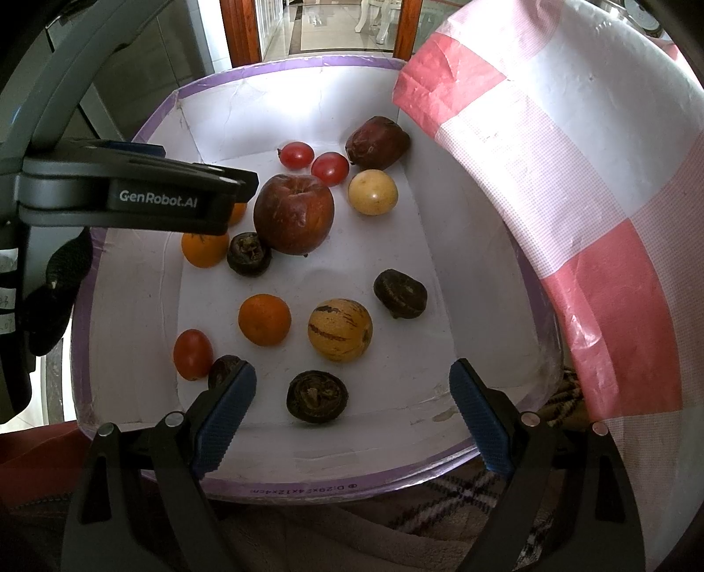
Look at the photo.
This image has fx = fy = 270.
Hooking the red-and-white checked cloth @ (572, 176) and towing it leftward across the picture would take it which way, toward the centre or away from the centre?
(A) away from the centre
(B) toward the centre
(B)
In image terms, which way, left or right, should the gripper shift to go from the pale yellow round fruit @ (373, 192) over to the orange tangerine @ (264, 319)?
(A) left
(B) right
(A)
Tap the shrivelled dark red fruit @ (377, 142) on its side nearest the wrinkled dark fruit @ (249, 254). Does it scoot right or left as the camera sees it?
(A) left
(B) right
(B)
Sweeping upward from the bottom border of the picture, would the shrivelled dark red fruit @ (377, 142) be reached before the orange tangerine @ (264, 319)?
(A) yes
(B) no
(B)
